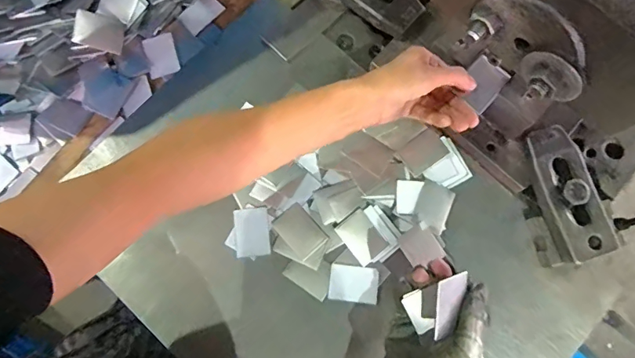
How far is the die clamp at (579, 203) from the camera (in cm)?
44.8
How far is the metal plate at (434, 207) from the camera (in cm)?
46.8
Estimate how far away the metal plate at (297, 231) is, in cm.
46.1
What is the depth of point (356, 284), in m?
0.45
